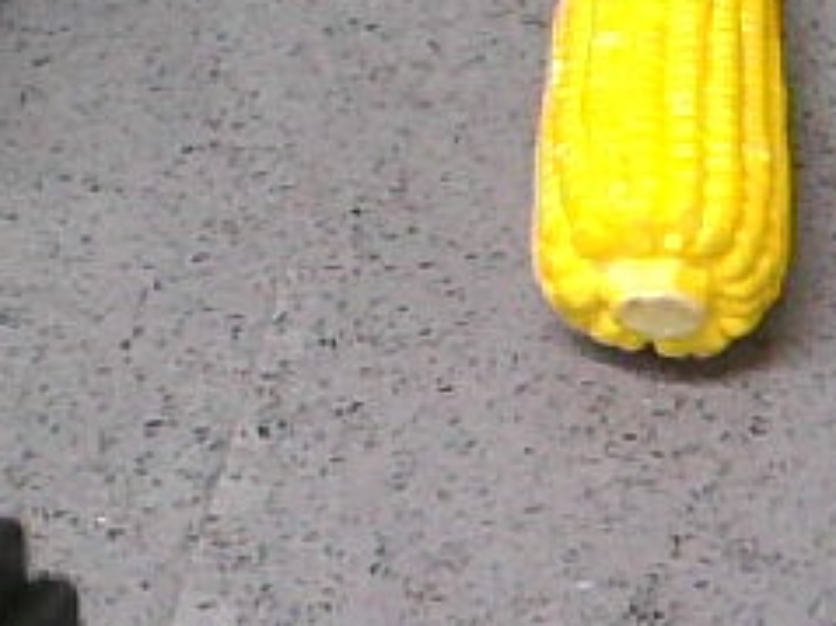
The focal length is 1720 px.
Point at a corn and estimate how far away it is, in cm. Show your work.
Position in the image: (662, 162)
Edges: (550, 66), (781, 66)
Apparent span = 781 − 550 = 231 px
Physical span ≈ 4.8 cm
Depth = focal length × physical span / apparent span = 1720 × 4.8 / 231 = 35.7 cm
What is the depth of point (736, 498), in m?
0.327
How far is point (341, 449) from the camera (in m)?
0.339
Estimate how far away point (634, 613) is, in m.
0.311
